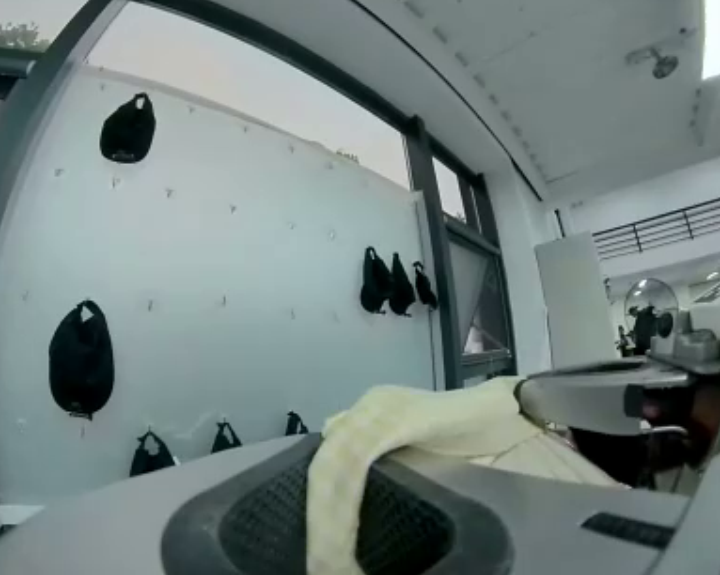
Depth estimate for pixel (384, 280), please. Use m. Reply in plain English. In this image, the depth of pixel (384, 280) is roughly 1.11 m.
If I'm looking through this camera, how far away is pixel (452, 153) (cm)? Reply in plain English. Along the camera's viewing axis, pixel (452, 153) is 203 cm out.
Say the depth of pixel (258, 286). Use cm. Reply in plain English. From where the picture was taken, pixel (258, 286) is about 80 cm away.
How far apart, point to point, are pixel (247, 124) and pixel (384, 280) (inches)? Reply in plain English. The actual distance between pixel (247, 124) and pixel (384, 280) is close to 30 in.
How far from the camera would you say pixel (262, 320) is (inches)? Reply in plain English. The range from the camera to pixel (262, 320) is 31 in.
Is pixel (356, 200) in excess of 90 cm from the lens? Yes
